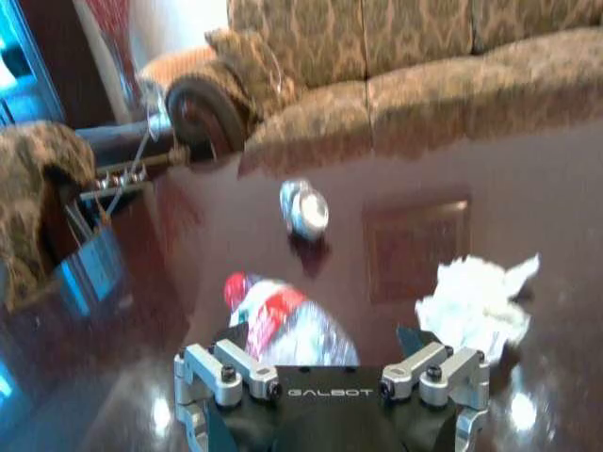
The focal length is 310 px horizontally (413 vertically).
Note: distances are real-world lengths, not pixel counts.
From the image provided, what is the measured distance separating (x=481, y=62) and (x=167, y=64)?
5.121ft

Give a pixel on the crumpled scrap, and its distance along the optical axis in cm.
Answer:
[303,209], 40.1 cm

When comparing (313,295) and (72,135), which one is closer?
(313,295)

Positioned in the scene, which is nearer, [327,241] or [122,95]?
[327,241]

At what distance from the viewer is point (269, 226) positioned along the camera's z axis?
478 millimetres

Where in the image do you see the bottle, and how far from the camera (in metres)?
(282, 324), 0.217 metres

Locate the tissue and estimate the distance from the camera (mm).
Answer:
(481,301), 238 mm

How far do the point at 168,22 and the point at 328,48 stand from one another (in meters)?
1.155

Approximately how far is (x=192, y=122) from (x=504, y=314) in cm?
128.2

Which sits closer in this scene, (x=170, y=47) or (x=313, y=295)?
(x=313, y=295)

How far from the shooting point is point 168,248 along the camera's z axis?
19.72 inches

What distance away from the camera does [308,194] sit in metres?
0.410

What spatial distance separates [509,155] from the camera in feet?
1.577

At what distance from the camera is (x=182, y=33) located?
2.022 metres

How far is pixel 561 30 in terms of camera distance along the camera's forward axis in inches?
54.46

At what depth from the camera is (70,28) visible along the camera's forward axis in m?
2.012

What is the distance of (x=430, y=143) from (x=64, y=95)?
2.303 metres

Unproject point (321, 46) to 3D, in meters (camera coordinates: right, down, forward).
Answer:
(0.087, -0.727, 1.606)

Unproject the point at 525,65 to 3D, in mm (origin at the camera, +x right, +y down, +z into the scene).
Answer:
(805, -453, 1110)

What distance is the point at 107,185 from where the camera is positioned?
150.9cm
